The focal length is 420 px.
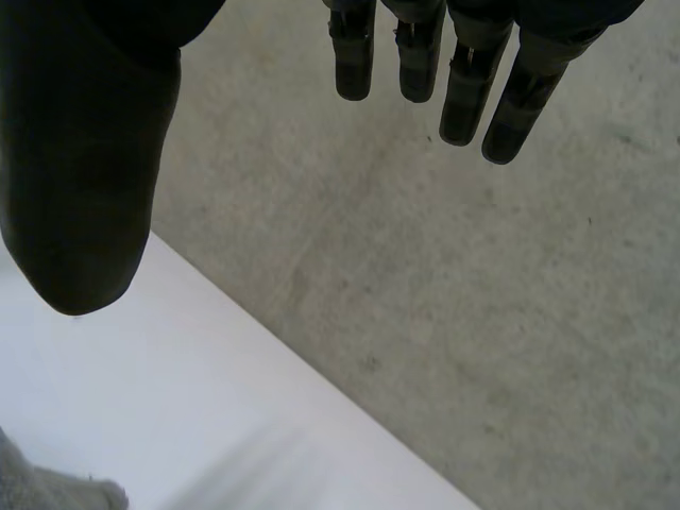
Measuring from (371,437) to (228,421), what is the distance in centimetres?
25.7

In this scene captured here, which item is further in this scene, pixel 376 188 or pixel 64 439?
pixel 376 188

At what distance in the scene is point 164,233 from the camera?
0.820 m

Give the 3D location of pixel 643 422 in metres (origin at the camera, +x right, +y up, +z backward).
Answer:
(0.422, -0.235, -0.570)

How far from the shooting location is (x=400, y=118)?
2.226ft

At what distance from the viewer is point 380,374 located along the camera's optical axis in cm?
68.6

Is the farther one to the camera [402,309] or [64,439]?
[402,309]

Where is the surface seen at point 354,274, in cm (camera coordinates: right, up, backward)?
(3.0, -3.9, -70.1)

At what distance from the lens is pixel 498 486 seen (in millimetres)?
628

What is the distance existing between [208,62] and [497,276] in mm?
649

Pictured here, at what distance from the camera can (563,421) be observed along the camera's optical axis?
60.1 centimetres

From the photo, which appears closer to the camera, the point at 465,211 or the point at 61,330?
the point at 61,330

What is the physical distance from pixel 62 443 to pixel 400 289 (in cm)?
48.1

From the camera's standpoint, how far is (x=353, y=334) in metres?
0.701

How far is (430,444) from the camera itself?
2.166ft

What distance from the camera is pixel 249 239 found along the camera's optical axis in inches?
30.05

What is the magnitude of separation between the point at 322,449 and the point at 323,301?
0.806ft
